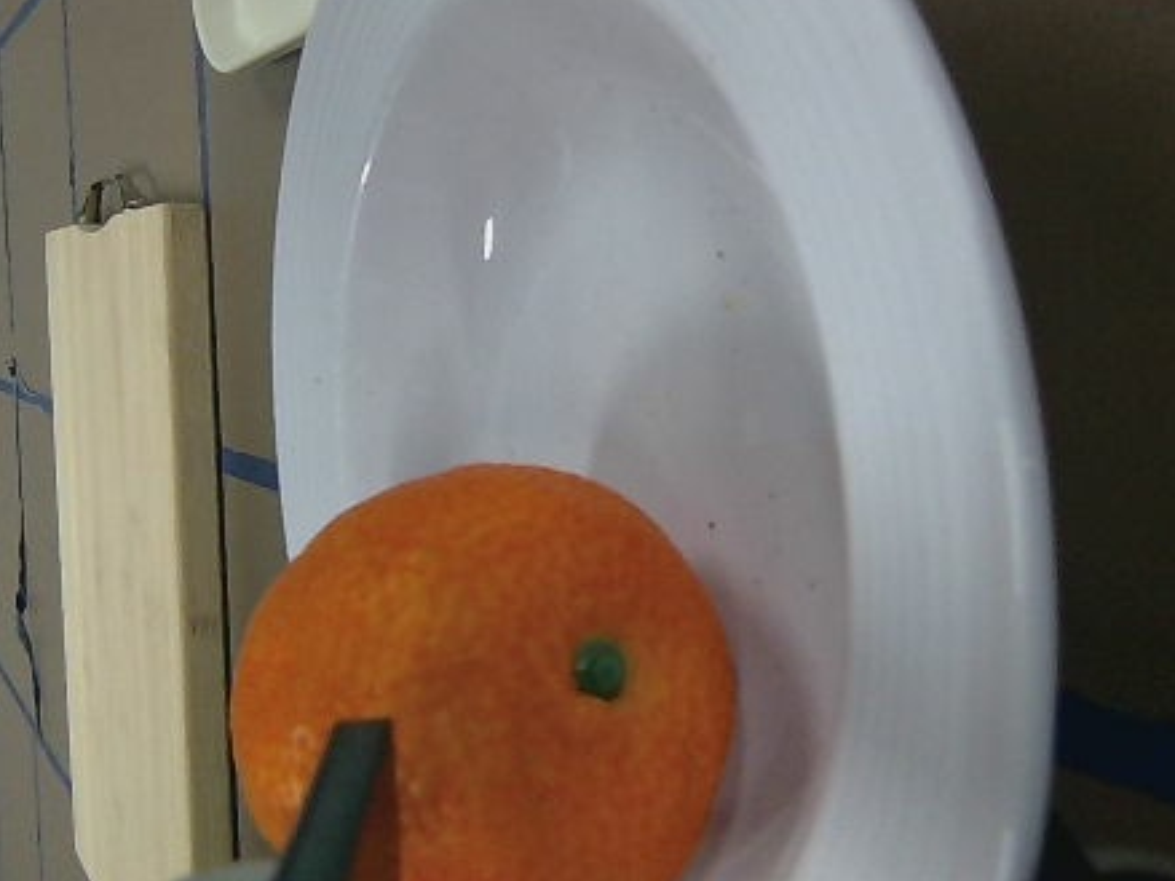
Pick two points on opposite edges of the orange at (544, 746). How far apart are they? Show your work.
Real size: about 7.0 cm
Endpoints: (301, 554), (690, 861)
Size in the image = sqrt((690 - 301)^2 + (861 - 554)^2) = 496 px
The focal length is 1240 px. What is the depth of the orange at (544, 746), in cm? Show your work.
Depth = focal length * real size / size in the image = 1240 * 7.0 / 496 = 17.5 cm
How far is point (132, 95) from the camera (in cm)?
53.6
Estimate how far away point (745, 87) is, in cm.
13.9
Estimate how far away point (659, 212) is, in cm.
20.8
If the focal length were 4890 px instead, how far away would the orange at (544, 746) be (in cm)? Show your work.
Depth = focal length * real size / size in the image = 4890 * 7.0 / 496 = 69.0 cm
